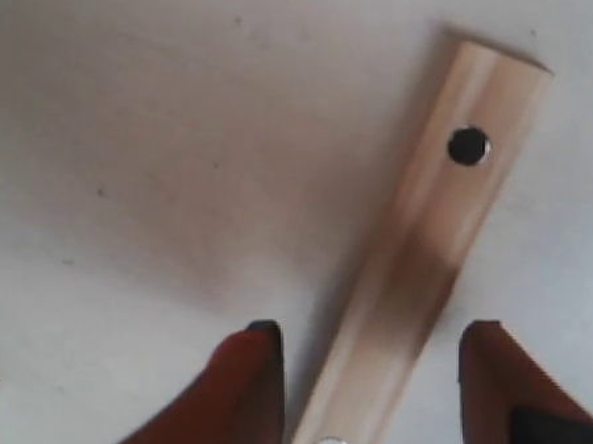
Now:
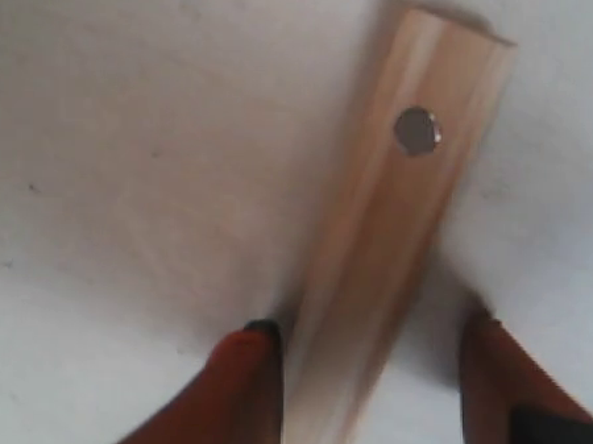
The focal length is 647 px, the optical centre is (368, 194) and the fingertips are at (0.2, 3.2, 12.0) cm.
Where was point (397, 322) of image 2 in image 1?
[436, 314]
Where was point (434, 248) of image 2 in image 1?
[472, 250]
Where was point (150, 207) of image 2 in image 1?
[207, 212]
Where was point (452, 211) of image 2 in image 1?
[490, 219]
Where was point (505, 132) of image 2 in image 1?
[533, 153]
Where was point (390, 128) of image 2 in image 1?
[445, 143]
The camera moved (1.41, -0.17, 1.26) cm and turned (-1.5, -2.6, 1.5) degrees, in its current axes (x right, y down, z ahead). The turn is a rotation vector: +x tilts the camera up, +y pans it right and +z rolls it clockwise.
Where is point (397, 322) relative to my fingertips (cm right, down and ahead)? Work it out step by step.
In image 1: (436, 314)
Lens distortion: small
With the camera's turn undone = (436, 314) rotated by (1.5, 2.6, -1.5) degrees = (468, 295)
Shift in x = 468 - 397 = 71 px
Pixels from centre = 468 - 368 = 100 px
Depth = (focal length * move right - pixels from centre * move ahead) / shift = (647 * 1.41 - 100 * 1.26) / 71 = (912.27 - 126) / 71 = 786.27 / 71 = 11.1 cm
Right of the camera = (x - centre x) * depth / focal length = (397 - 368) * 11.1 / 647 = 0.5 cm
Down from the camera = (y - centre y) * depth / focal length = (322 - 194) * 11.1 / 647 = 2.2 cm
From the fingertips = (right, down, depth) - fingertips = (0.5, 2.2, 11.1) - (0.2, 3.2, 12.0) = (0.3, -1.0, -0.9) cm
Would closing now pinch that exact spot? maybe
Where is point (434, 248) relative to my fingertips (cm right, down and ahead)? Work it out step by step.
In image 1: (472, 250)
Lens distortion: small
With the camera's turn undone = (472, 250) rotated by (1.5, 2.6, -1.5) degrees = (503, 230)
Shift in x = 503 - 434 = 69 px
Pixels from centre = 503 - 368 = 135 px
Depth = (focal length * move right - pixels from centre * move ahead) / shift = (647 * 1.41 - 135 * 1.26) / 69 = (912.27 - 170.1) / 69 = 742.17 / 69 = 10.8 cm
Right of the camera = (x - centre x) * depth / focal length = (434 - 368) * 10.8 / 647 = 1.1 cm
Down from the camera = (y - centre y) * depth / focal length = (248 - 194) * 10.8 / 647 = 0.9 cm
From the fingertips = (right, down, depth) - fingertips = (1.1, 0.9, 10.8) - (0.2, 3.2, 12.0) = (0.9, -2.3, -1.2) cm
Would closing now pinch that exact spot? no
